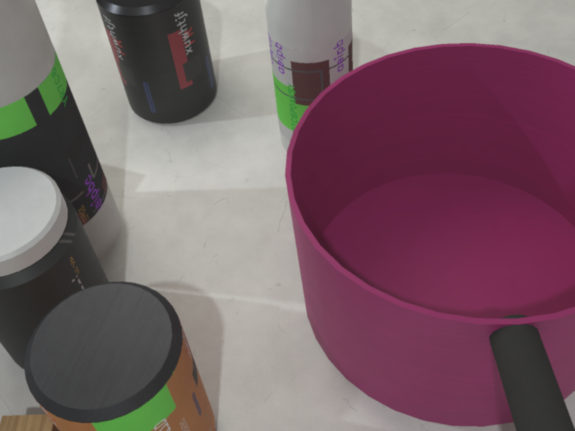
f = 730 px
Query: How far into the scene is the can near 116,363, counting from the camera?
Result: Approximately 33.1 centimeters
Query: Check which of the surface at 563,214 and the surface at 118,116 is farther from the camera.
Result: The surface at 118,116
Query: Which is nearer to us in this shot, the surface at 559,23 or the surface at 268,175?
Result: The surface at 268,175
Query: how far away is the surface at 118,116 from the can near 116,363
Result: Approximately 31.7 centimeters
Query: What depth does the camera see the surface at 330,110 at?
Result: Approximately 44.1 centimeters
Query: From the camera, how far is the surface at 206,269?
Result: Approximately 49.7 centimeters
Query: Please determine how far apart the surface at 31,115 and the surface at 563,214 are.
Result: Approximately 34.5 centimeters
Query: From the camera's point of view, is the surface at 31,115 more than 20 centimeters away?
Result: Yes
